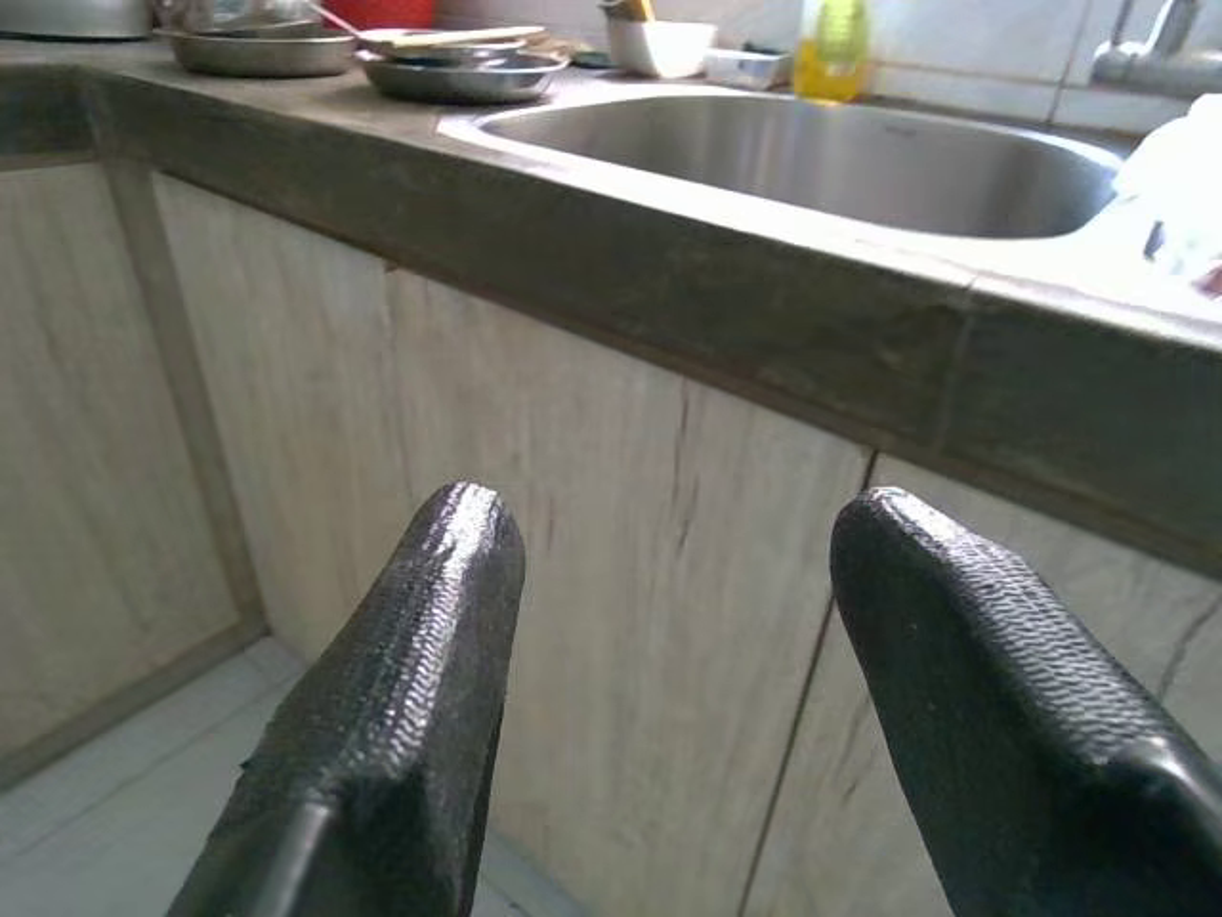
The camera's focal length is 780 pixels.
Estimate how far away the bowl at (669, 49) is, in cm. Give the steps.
True size ≈ 11.3 cm
Opposite edges: (609, 47), (706, 51)
Size in pixels = √((706 - 609)² + (51 - 47)²) = 97 px
Distance from the camera = focal length × true size / size in pixels = 780 × 11.3 / 97 = 90.9 cm
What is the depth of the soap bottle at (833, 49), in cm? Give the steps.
True size ≈ 7.2 cm
Opposite edges: (798, 46), (868, 52)
Size in pixels = √((868 - 798)² + (52 - 46)²) = 70 px
Distance from the camera = focal length × true size / size in pixels = 780 × 7.2 / 70 = 80.2 cm
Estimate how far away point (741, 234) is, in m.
0.36
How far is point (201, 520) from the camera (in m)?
1.06
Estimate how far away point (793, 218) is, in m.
0.38
